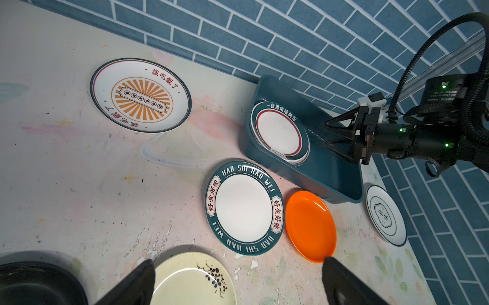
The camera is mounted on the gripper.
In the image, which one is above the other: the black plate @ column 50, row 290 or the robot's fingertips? The robot's fingertips.
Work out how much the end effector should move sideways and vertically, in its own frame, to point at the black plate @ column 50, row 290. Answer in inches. Left by 8.8 inches / down by 5.0 inches.
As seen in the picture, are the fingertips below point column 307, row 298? No.
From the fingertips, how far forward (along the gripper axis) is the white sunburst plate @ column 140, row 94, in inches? 13.0 inches.
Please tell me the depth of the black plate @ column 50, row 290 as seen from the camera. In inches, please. 8.0 inches.
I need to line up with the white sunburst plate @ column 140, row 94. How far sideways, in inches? Left by 8.0 inches.
